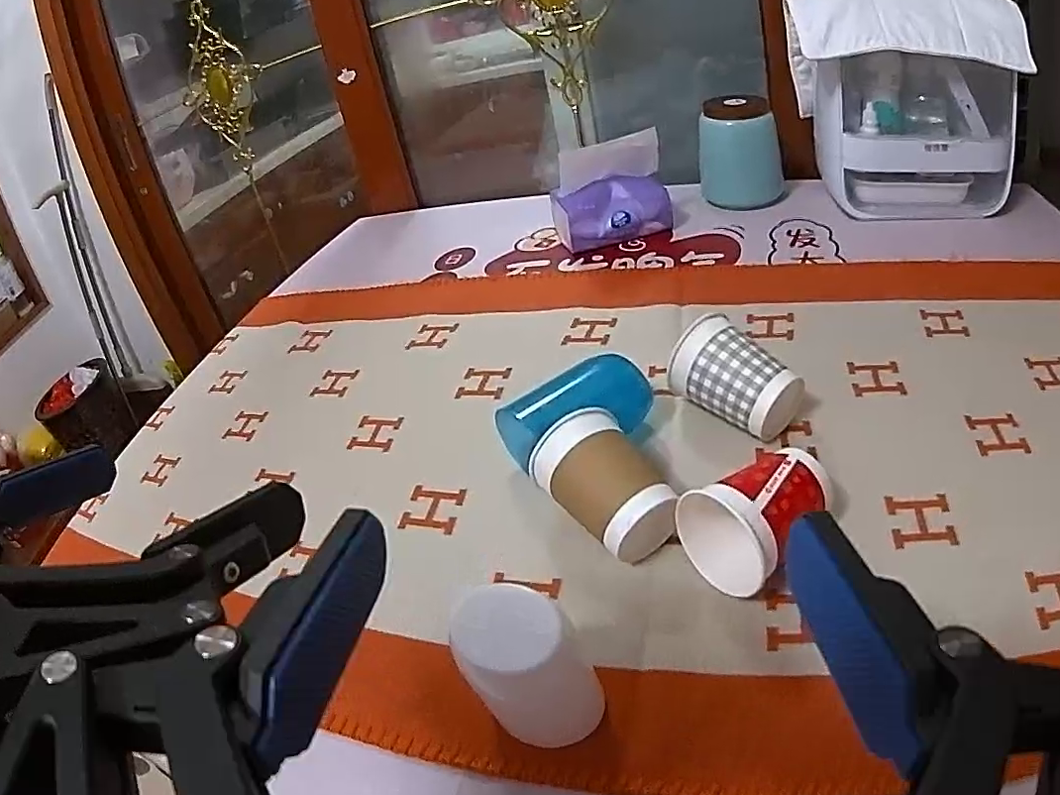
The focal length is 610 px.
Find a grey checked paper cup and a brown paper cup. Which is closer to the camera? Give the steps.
Grey checked paper cup: at (718, 370), depth ≈ 42.8 cm
Brown paper cup: at (585, 464), depth ≈ 36.8 cm
Depths: 36.8 < 42.8
Closer to the camera: brown paper cup
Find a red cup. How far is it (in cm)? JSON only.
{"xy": [734, 521], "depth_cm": 32.5}
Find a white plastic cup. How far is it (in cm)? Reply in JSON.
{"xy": [514, 642], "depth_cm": 24.4}
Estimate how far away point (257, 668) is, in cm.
7.2
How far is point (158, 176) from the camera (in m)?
1.104
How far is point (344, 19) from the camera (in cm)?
80.7
